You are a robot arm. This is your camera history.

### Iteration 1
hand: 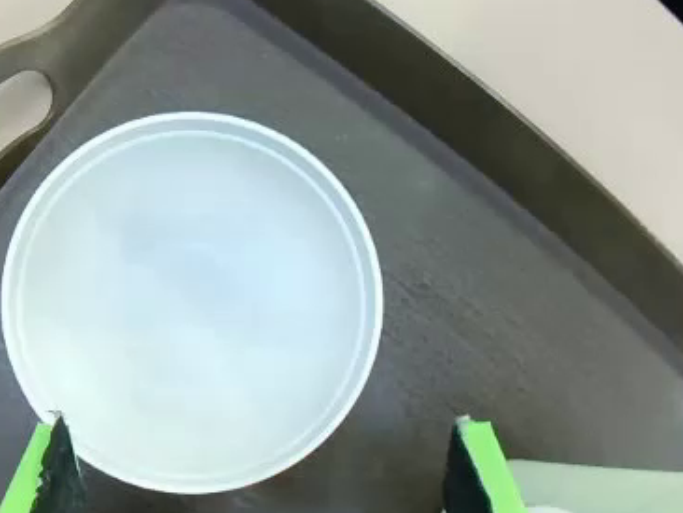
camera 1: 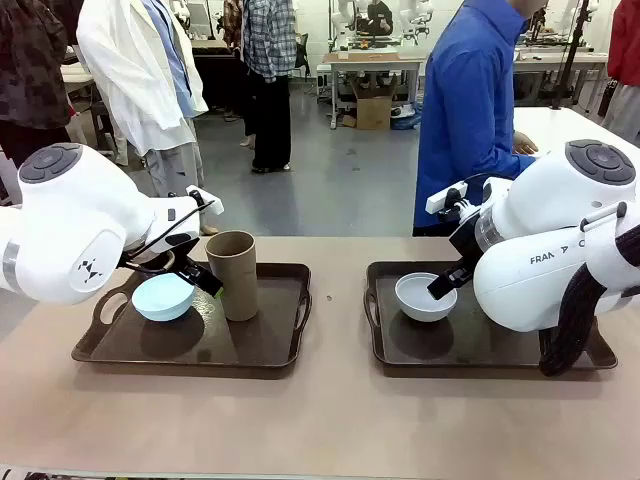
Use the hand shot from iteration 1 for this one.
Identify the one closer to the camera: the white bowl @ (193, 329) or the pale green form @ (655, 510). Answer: The pale green form.

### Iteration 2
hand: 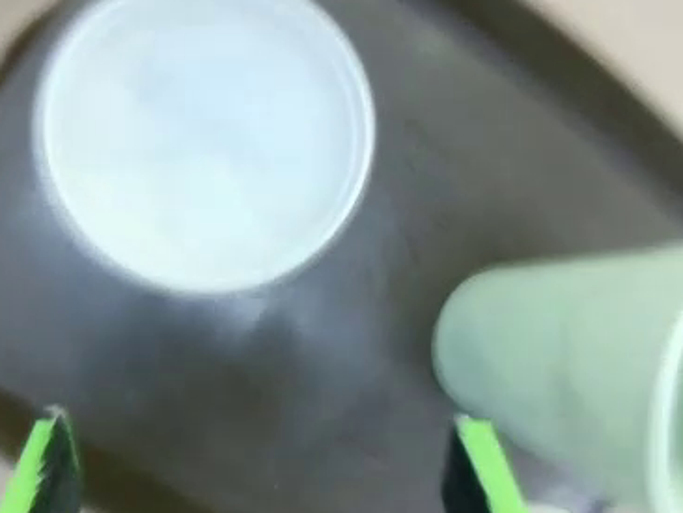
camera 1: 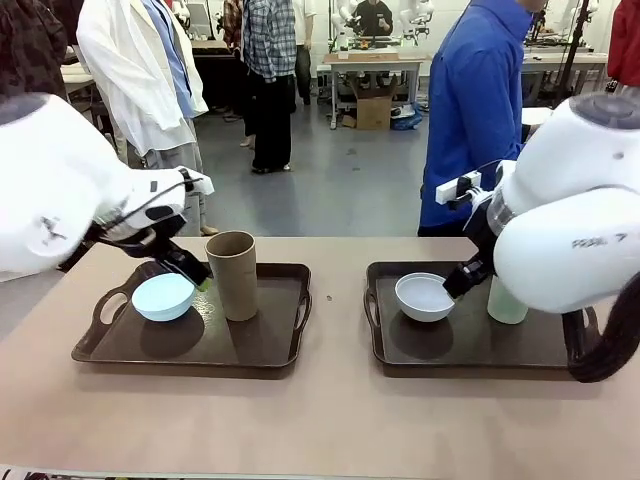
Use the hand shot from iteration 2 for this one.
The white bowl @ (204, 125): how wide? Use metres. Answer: About 0.117 m.
